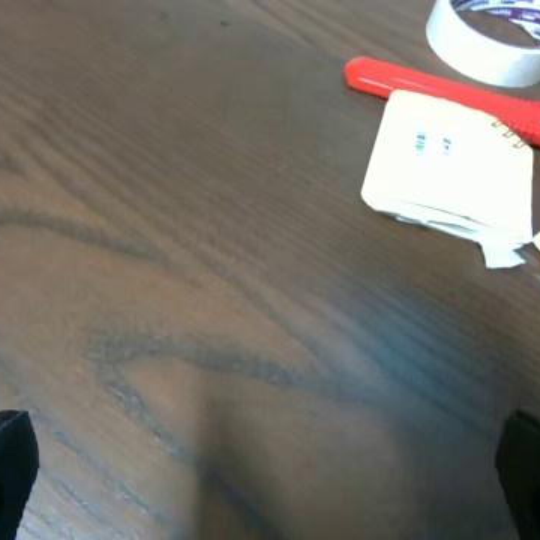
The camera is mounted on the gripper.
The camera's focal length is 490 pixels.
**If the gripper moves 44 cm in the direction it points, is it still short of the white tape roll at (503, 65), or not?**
no

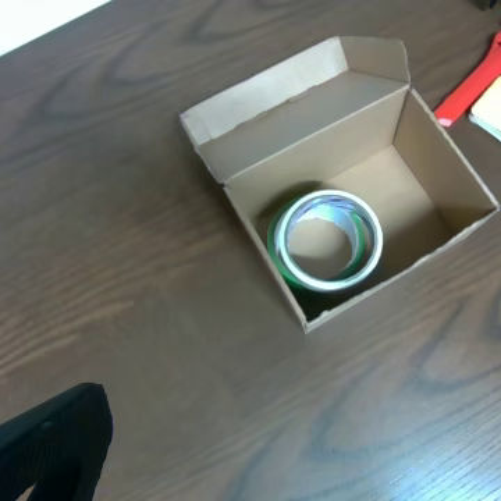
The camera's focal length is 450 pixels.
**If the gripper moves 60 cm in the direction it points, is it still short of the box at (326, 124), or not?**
no

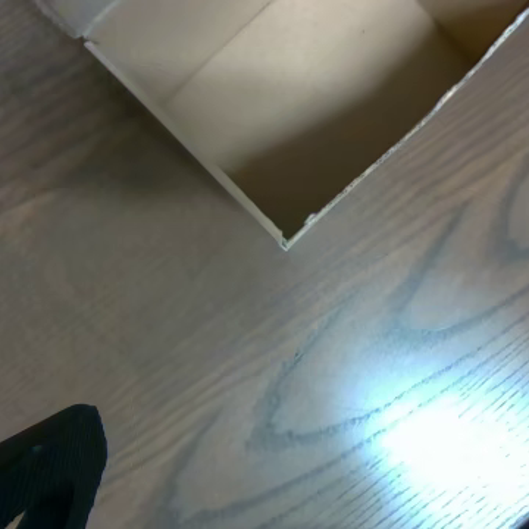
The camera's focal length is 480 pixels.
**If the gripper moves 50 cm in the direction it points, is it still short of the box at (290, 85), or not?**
no

